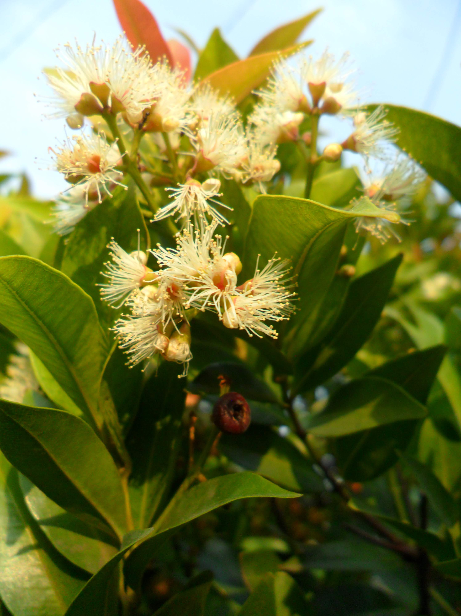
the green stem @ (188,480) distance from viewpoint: 13.3 cm.
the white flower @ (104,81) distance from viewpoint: 13.6 cm.
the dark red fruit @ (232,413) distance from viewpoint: 13.1 cm.
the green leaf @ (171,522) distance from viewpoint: 12.2 cm.
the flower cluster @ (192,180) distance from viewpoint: 13.4 cm.
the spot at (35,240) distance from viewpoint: 18.9 cm.
